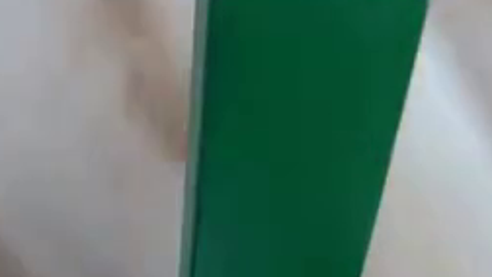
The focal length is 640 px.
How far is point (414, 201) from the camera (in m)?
0.13
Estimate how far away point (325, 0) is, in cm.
6.7
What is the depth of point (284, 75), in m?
0.07
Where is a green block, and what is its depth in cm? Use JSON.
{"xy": [307, 24], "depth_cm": 6.8}
